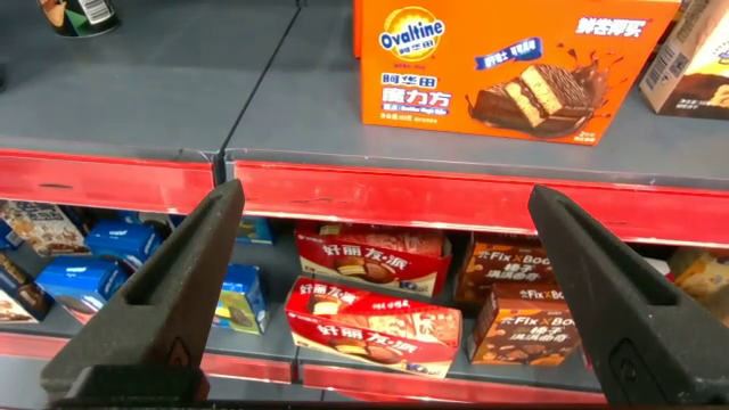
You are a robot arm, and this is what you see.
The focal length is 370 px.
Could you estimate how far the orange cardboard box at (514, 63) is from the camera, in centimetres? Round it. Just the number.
23
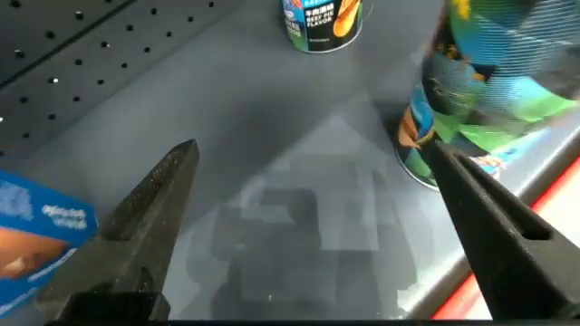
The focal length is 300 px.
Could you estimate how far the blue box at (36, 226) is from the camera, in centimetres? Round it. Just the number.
16
